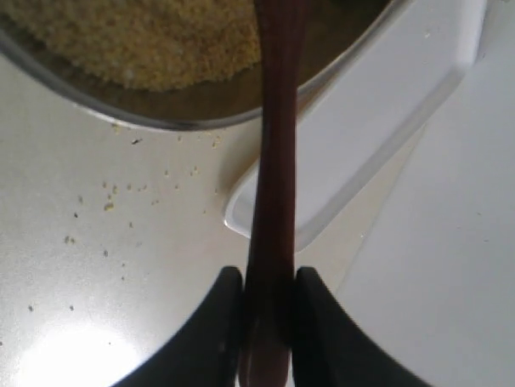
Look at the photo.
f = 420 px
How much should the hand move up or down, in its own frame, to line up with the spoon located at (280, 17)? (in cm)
up by 7.4
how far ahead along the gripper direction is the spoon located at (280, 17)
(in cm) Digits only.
0.9
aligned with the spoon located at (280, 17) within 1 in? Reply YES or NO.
NO
